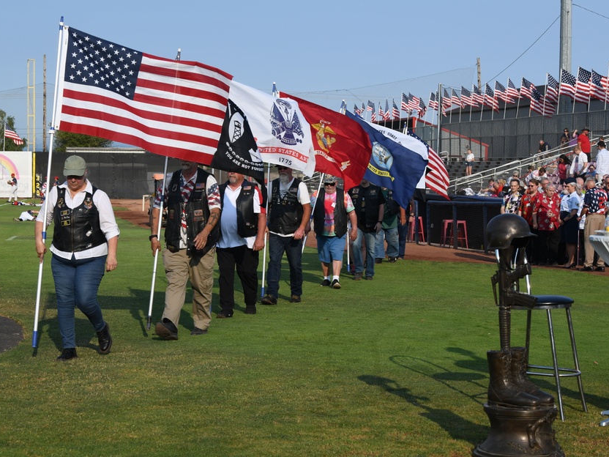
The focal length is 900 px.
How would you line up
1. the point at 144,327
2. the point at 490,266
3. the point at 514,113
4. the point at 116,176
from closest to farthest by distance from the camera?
the point at 144,327 → the point at 490,266 → the point at 514,113 → the point at 116,176

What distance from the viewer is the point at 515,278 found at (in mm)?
5562

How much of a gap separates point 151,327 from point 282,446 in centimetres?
523

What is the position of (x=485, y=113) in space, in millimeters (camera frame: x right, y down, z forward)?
(9632, -6130, 47769)

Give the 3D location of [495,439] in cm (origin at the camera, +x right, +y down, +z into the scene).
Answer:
(115, 126, 538)

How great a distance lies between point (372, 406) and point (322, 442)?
1068mm

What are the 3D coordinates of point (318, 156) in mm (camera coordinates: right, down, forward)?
(200, -1062, 13277)

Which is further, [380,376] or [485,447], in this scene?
[380,376]

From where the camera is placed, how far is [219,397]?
702 cm

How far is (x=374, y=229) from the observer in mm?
16480

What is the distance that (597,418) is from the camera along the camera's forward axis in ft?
20.9

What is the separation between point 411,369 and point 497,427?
9.24 ft

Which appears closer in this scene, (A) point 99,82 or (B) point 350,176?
(A) point 99,82

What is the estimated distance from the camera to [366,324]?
11.0 meters

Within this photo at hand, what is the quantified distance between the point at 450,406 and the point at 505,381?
138 centimetres

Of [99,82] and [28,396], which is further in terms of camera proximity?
[99,82]

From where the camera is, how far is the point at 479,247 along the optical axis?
2395 cm

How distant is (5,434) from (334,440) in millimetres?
2130

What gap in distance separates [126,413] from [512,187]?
16.3 meters

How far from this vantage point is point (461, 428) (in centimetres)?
608

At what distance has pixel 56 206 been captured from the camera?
840 cm

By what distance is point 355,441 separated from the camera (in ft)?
18.9

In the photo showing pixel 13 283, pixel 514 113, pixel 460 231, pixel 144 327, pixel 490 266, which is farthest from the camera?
pixel 514 113
